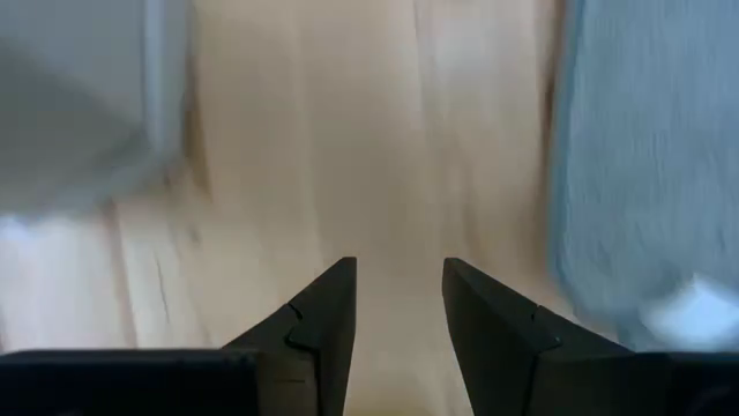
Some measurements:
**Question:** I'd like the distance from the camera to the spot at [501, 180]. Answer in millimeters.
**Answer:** Looks like 142 millimeters.

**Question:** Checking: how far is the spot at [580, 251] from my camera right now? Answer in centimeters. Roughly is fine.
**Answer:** It's about 14 centimeters away.

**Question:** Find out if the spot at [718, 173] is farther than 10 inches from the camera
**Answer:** no

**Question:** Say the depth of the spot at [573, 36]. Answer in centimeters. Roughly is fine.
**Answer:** Its depth is about 13 centimeters.

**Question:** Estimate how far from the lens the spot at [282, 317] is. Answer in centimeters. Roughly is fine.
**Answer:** Maybe 7 centimeters.

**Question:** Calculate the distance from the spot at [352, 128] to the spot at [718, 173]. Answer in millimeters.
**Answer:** It's about 135 millimeters.

